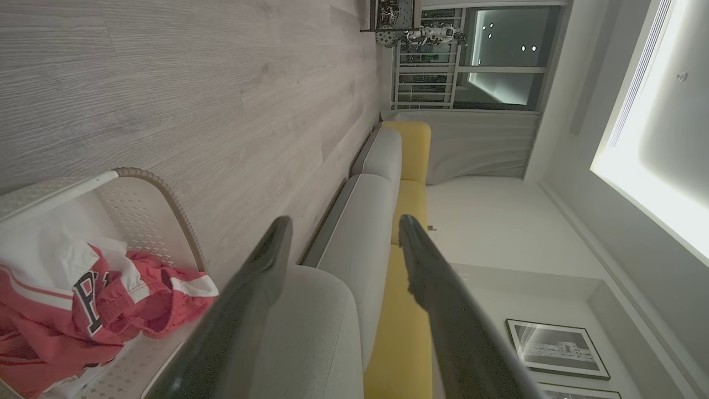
Guess how far the point at (492, 103) is from the lens.
A. 1.51 metres
B. 3.70 metres
C. 2.36 metres
D. 0.97 metres
Answer:
B. 3.70 metres
Given the point at (341, 18) and the point at (486, 16), return the one farther from the camera.
A. the point at (486, 16)
B. the point at (341, 18)
Answer:
A. the point at (486, 16)
how far is the point at (492, 103) from the point at (486, 16) in real life
A. 9.38 metres
B. 1.09 metres
C. 4.57 metres
D. 2.23 metres
Answer:
B. 1.09 metres
